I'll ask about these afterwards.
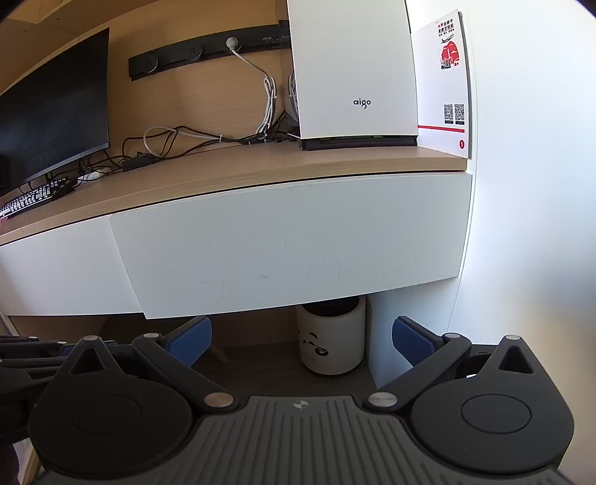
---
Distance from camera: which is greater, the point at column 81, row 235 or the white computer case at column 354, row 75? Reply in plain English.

The white computer case at column 354, row 75 is further.

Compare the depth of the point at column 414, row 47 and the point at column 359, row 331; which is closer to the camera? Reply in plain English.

The point at column 414, row 47, by the look of it.

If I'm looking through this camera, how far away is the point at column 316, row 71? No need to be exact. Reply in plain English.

About 38 cm.

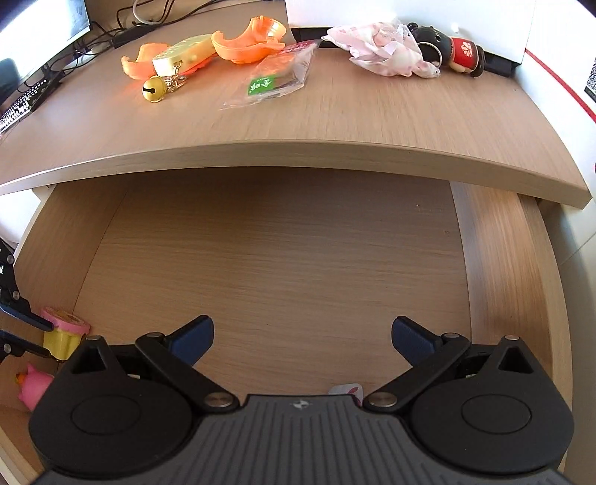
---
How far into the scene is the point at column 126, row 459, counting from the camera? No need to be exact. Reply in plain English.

I'd estimate 3 cm.

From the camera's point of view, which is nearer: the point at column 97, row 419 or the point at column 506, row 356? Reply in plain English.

Pretty sure it's the point at column 97, row 419.

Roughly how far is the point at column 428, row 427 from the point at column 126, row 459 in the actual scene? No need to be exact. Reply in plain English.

I get 6 cm.

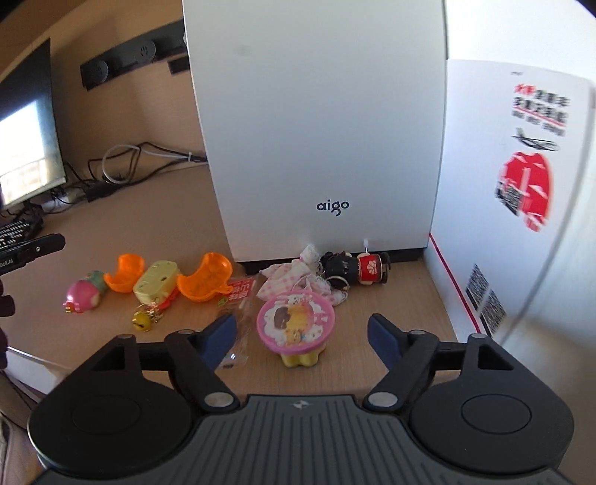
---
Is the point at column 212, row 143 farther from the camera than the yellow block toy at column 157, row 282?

no

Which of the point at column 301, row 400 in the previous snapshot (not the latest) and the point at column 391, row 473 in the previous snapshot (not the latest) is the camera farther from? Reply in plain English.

The point at column 301, row 400 in the previous snapshot (not the latest), it's more distant.

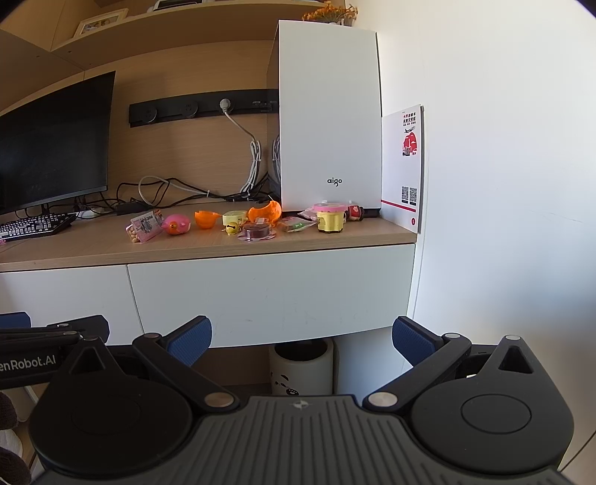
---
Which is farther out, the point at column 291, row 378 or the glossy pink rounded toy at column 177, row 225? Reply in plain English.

The point at column 291, row 378 is deeper.

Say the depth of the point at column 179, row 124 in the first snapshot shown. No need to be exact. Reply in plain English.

Looks like 75 cm.

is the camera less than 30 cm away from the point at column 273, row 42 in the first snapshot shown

no

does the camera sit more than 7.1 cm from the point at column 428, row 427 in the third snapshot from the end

no

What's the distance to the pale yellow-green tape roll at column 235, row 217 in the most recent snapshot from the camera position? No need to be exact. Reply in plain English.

47 cm or so.

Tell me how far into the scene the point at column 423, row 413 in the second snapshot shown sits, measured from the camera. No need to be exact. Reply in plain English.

5 cm from the camera.

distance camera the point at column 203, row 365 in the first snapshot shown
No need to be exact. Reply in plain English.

I'd say 102 cm.

